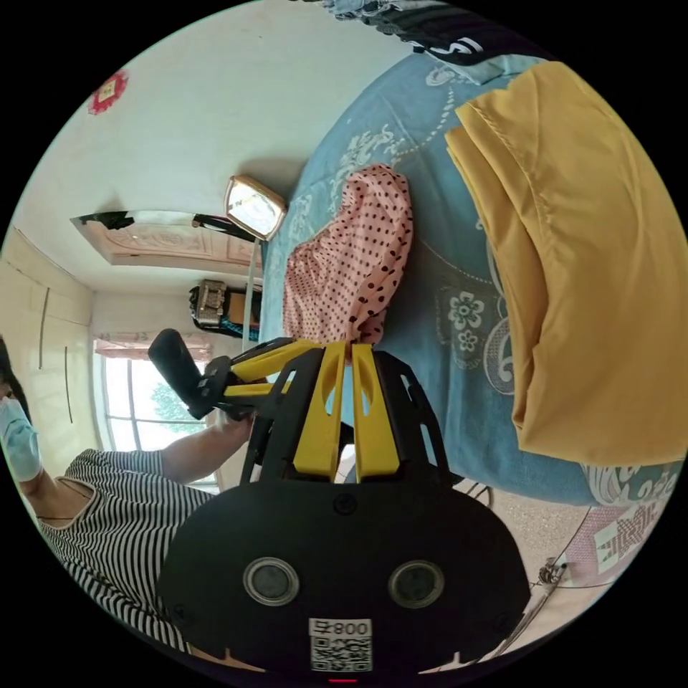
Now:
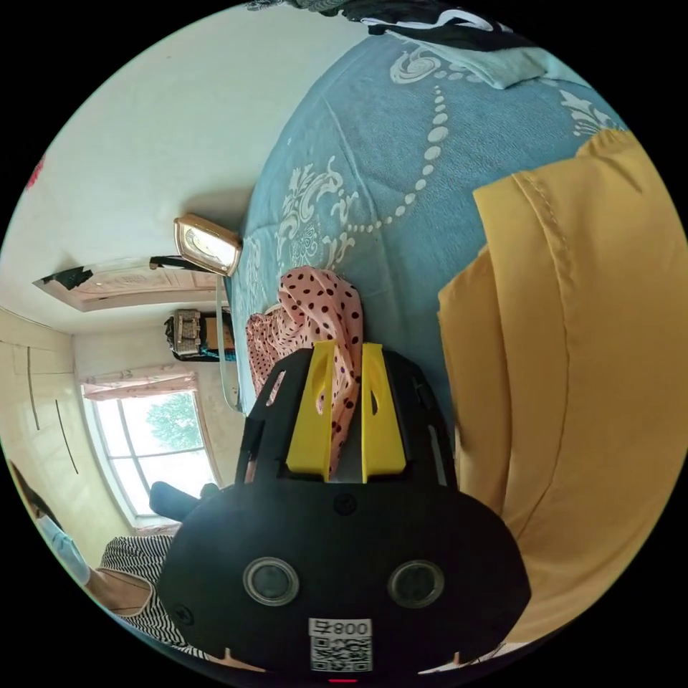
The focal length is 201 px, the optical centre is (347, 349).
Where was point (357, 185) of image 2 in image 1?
[403, 134]
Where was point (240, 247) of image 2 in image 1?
[286, 210]
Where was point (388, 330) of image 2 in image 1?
[423, 186]
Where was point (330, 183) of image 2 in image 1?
[384, 137]
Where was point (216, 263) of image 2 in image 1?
[257, 227]
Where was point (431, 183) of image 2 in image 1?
[444, 126]
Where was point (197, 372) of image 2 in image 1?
[213, 345]
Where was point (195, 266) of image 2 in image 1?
[236, 229]
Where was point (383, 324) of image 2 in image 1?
[419, 185]
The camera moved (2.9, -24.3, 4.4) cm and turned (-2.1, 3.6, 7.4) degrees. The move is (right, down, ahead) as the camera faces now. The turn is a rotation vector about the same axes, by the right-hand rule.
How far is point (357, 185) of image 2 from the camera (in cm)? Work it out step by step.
Same point in image 1: (403, 134)
Lens distortion: too large to triangulate
Estimated depth: about 19.0 cm
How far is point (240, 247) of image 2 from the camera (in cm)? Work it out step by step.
Same point in image 1: (286, 210)
Lens distortion: too large to triangulate
Estimated depth: about 81.8 cm
